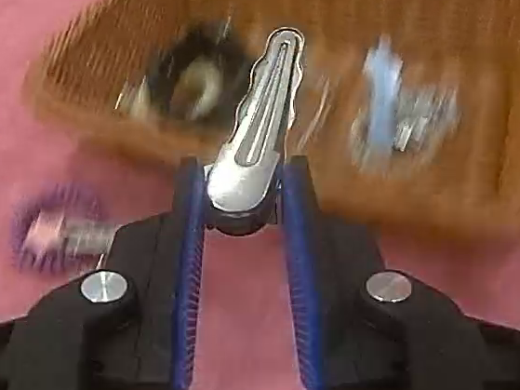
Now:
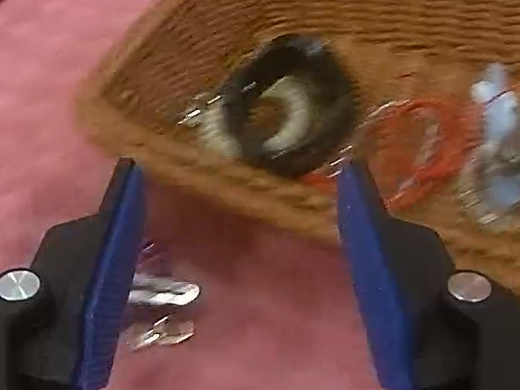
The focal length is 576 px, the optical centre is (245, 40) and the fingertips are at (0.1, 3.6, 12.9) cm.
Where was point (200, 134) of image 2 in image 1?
[132, 111]
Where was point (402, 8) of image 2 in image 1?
[307, 2]
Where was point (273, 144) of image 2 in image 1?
[193, 114]
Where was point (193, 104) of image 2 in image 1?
[125, 87]
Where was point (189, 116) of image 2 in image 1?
[122, 97]
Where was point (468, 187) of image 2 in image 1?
[356, 142]
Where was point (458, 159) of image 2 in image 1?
[348, 120]
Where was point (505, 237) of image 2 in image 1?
[387, 182]
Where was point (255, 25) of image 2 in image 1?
[178, 21]
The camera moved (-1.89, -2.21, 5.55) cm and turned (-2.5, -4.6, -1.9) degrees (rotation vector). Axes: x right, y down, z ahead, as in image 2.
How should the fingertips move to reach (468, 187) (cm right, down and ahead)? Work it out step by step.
Same point in image 1: (356, 142)
Lens distortion: too large to triangulate
Estimated depth: about 23.9 cm
Right of the camera: about 10.0 cm
Down from the camera: about 6.6 cm
Offset = (right, down, depth) - fingertips = (10.0, 6.6, 23.9) - (0.1, 3.6, 12.9) = (9.9, 3.0, 11.0) cm
Is that point where the fingertips would close? no
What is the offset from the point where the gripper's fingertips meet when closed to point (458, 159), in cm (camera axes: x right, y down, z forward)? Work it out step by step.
Same point in image 1: (348, 120)
Lens distortion: too large to triangulate
Estimated depth: about 25.0 cm
Right of the camera: about 9.9 cm
Down from the camera: about 5.5 cm
Offset = (right, down, depth) - fingertips = (9.9, 5.5, 25.0) - (0.1, 3.6, 12.9) = (9.8, 1.9, 12.1) cm
Is that point where the fingertips would close? no
